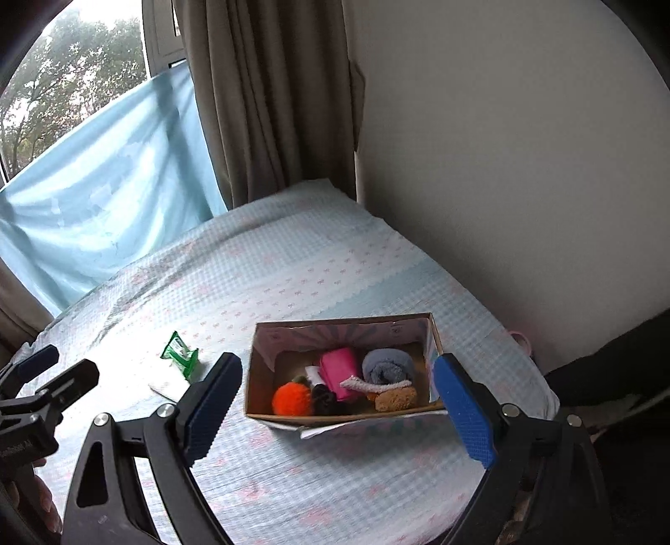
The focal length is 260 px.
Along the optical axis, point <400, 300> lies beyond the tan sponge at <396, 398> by 8.7 inches.
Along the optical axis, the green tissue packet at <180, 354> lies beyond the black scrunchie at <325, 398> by 3.1 inches.
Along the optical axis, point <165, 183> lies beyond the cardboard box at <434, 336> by 16.3 inches.
